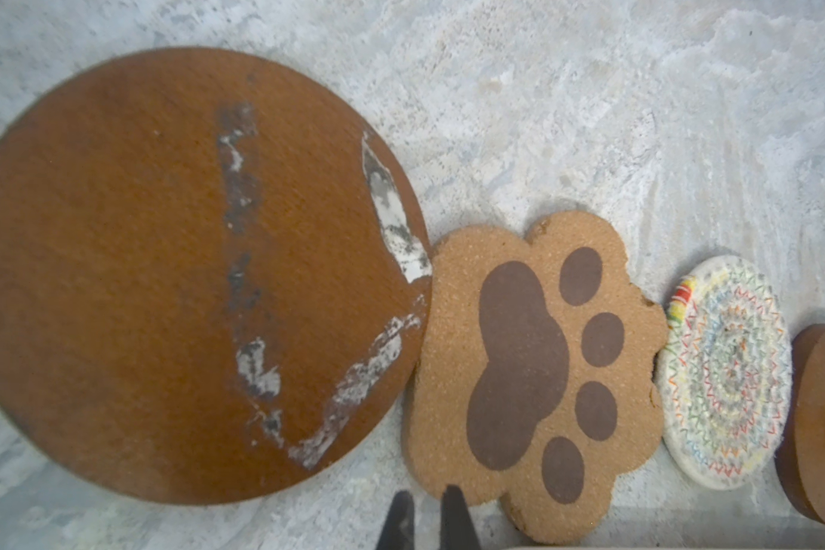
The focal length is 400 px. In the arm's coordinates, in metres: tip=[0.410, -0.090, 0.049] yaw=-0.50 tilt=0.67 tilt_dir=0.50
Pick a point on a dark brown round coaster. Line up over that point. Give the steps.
Dark brown round coaster: at (193, 266)
Where the gripper would land: (371, 462)
Gap right in the image ~ -0.050 m
Gap up in the image ~ 0.055 m
Image right, in the arm's axes = (cos(yaw), sin(yaw)) = (cos(-0.50), sin(-0.50)) = (0.878, -0.479)
Image up, in the arm's axes = (-sin(yaw), cos(yaw)) = (0.479, 0.878)
Move = gap right * image right + gap up * image up = -0.050 * (0.878, -0.479) + 0.055 * (0.479, 0.878) = (-0.018, 0.072) m
New position = tip + move = (0.410, -0.090) + (-0.018, 0.072) = (0.392, -0.018) m
Length of the move = sqrt((-0.018)**2 + 0.072**2) = 0.074 m
Lined up to begin with (within 0.02 m)? 0.074 >= 0.02, so no
